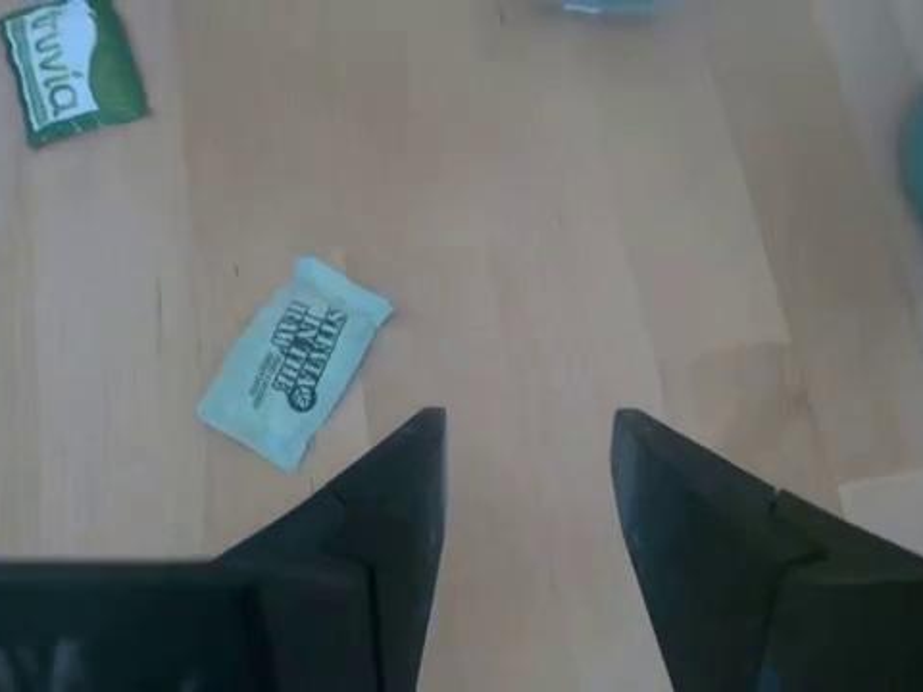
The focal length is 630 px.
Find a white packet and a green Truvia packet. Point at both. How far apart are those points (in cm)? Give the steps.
White packet: pixel (295, 362), depth ≈ 18.6 cm
Green Truvia packet: pixel (72, 72), depth ≈ 20.3 cm
Gap across the image ≈ 12.3 cm
Depth gap = 20.3 − 18.6 = 1.7 cm
Total distance = √(gap across the image² + depth gap²) = √(12.3² + 1.7²) = 12.4 cm
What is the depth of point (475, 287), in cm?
19.9
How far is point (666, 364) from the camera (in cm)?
19.8
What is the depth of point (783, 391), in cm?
19.9
